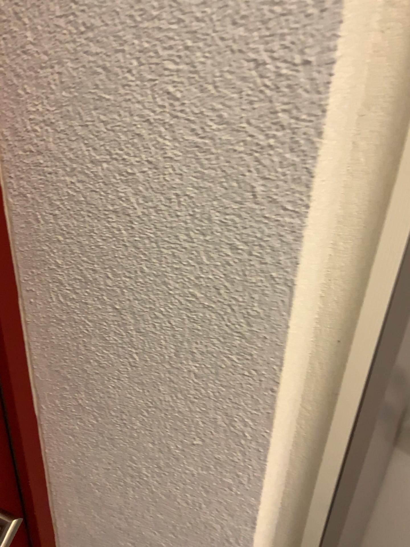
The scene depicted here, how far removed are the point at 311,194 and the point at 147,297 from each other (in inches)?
7.3

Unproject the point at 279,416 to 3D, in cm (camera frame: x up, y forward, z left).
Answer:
(-15, 45, -7)

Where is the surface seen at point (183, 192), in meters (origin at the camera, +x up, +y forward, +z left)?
(0.06, 0.38, 0.02)

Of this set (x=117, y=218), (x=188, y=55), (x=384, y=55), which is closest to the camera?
(x=188, y=55)

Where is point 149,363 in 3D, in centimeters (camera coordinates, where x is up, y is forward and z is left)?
(-10, 47, 6)

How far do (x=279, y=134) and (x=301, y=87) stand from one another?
34 mm

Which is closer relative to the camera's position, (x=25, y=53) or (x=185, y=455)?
(x=25, y=53)

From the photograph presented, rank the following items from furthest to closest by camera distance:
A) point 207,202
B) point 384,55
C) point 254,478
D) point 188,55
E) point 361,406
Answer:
point 361,406 → point 384,55 → point 254,478 → point 207,202 → point 188,55

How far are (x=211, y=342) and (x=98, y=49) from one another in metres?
0.27

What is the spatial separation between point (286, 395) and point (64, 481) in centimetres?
38

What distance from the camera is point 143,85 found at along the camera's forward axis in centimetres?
35

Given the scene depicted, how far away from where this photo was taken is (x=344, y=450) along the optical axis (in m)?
0.77

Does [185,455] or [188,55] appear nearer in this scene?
[188,55]

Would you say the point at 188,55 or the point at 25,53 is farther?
the point at 25,53

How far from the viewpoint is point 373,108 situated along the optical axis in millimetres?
587

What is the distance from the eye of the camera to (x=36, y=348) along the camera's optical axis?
1.77 ft

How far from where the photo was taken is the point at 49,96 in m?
0.39

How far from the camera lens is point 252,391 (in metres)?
0.43

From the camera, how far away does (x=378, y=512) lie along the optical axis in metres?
0.96

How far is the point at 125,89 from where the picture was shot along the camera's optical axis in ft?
1.18

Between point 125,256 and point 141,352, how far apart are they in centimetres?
11

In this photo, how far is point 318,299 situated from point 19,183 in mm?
484

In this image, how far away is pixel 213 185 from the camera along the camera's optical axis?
36 centimetres
